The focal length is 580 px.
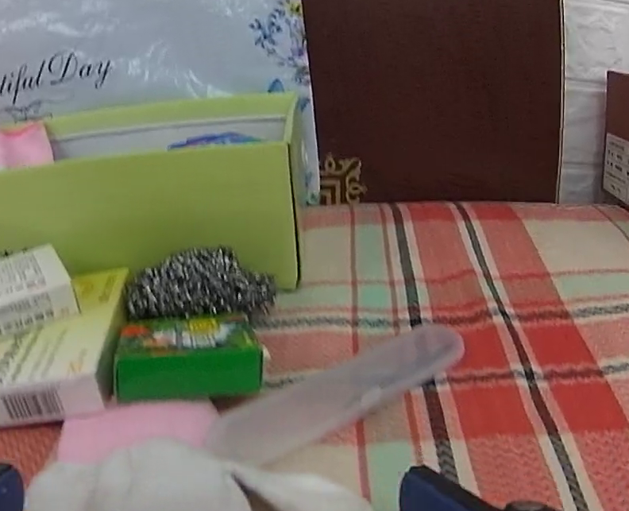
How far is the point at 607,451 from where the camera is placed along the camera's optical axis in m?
0.220

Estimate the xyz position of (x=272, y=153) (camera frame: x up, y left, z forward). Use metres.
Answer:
(0.053, 0.021, 0.307)

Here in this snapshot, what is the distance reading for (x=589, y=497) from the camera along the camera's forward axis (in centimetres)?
19.8

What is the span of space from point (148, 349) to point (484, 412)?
149 mm

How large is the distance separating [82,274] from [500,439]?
0.254m

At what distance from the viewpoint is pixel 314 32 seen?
0.440 metres

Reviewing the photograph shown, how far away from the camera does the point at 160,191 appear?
1.034 feet

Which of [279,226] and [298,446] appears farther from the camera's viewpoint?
[279,226]

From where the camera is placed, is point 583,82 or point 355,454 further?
point 583,82

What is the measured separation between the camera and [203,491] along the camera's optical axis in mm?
173

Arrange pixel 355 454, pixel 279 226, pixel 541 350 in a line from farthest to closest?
pixel 279 226 > pixel 541 350 > pixel 355 454

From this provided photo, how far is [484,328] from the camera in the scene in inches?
12.03

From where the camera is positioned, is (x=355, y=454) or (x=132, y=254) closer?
(x=355, y=454)

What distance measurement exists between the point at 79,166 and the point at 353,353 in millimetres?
180

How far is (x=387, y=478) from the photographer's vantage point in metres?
0.214

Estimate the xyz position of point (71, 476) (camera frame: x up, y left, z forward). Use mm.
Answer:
(-79, 85, 188)

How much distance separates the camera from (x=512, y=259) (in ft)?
1.212

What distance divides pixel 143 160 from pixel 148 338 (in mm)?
104

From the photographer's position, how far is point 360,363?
266 millimetres

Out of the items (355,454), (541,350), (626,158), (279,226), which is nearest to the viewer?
(355,454)

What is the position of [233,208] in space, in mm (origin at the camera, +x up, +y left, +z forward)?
(26, 43, 320)

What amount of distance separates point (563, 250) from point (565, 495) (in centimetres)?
21.1

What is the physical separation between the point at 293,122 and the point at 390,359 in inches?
6.74
